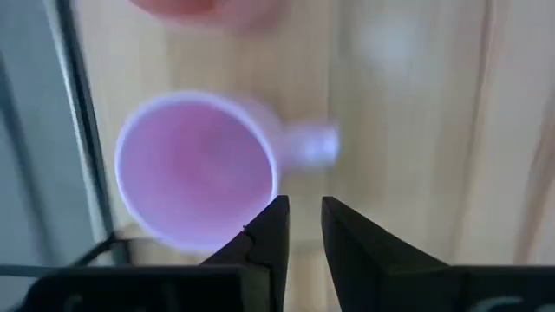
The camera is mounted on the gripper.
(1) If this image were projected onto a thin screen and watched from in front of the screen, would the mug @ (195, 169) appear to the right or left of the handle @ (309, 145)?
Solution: left
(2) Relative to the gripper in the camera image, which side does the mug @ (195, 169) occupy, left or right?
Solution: left
